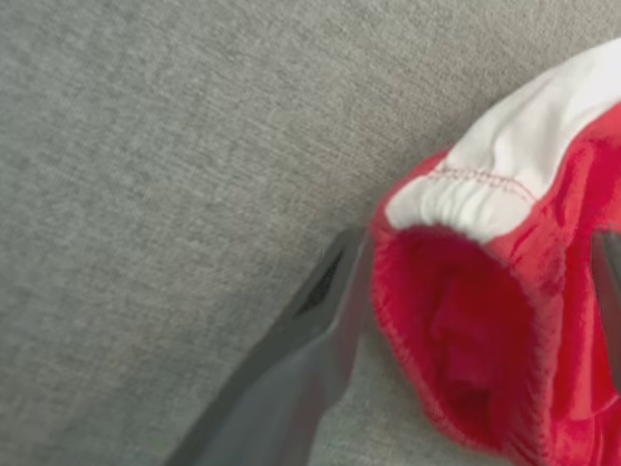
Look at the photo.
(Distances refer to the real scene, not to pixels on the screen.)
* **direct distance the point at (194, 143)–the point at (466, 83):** 2.8 in
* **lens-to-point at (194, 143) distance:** 4.6 in
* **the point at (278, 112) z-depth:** 4.9 in
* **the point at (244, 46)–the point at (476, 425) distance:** 3.8 in
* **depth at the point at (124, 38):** 4.4 in
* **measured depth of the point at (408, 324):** 4.5 in
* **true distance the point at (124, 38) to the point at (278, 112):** 1.2 in
